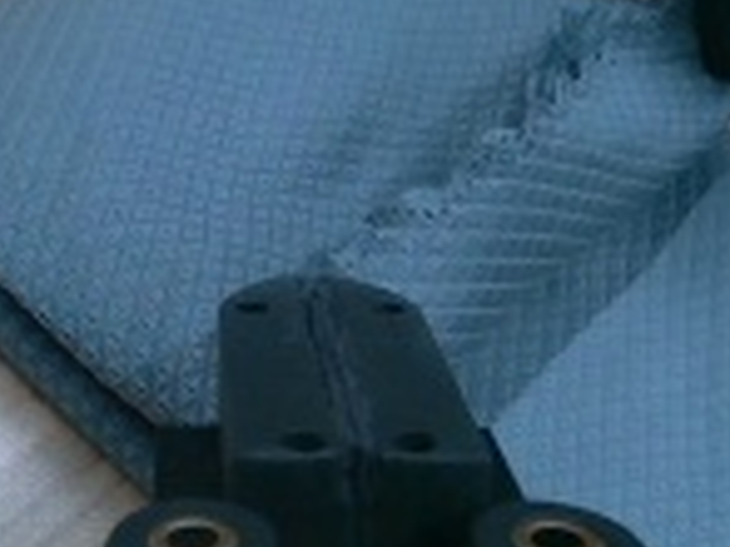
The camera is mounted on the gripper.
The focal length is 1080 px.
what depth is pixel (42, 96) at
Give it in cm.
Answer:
12 centimeters.
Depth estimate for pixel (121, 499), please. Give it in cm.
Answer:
12 centimeters.
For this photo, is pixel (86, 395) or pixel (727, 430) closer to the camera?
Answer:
Pixel (86, 395).
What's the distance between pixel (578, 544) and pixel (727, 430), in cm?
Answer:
8 centimeters.
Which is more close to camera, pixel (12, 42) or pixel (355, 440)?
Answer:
Pixel (355, 440).
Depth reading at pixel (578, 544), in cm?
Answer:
7 centimeters.
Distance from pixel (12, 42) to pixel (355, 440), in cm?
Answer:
7 centimeters.
